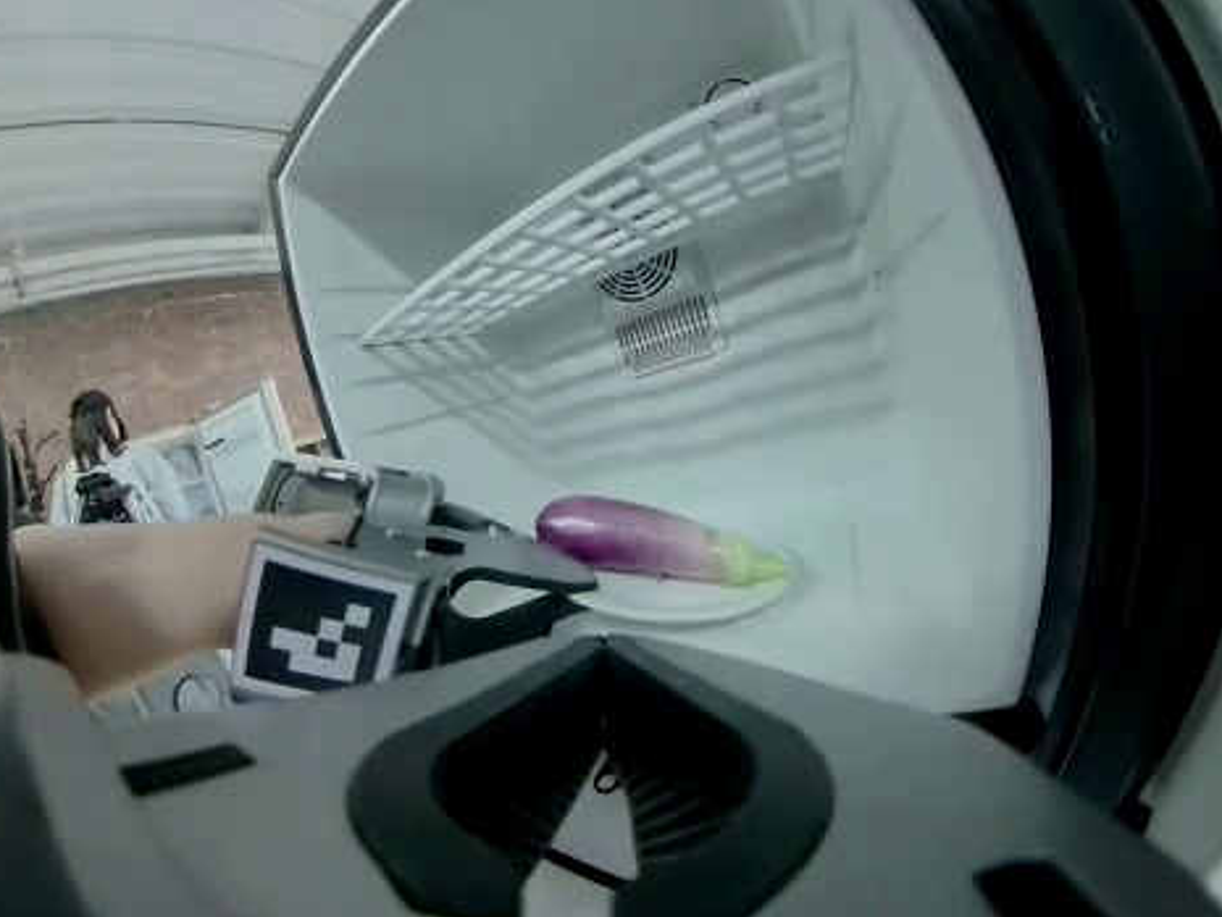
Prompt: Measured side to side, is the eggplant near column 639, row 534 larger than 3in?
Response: no

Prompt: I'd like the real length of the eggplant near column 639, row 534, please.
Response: About 6.7in, I think.

